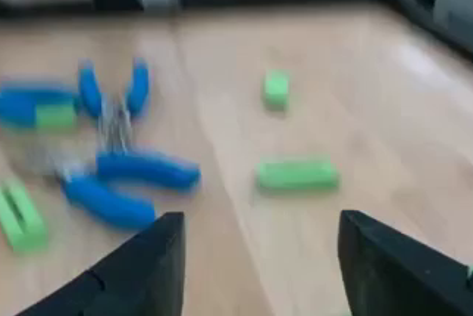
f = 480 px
Input: The gripper needs to line up with the eraser @ 276,81; what side-to-side move does that take?
Output: Right: 4.6 centimeters
Input: Distance the end effector must still advance to draw level with the eraser @ 276,81?
Output: Around 34.4 centimeters
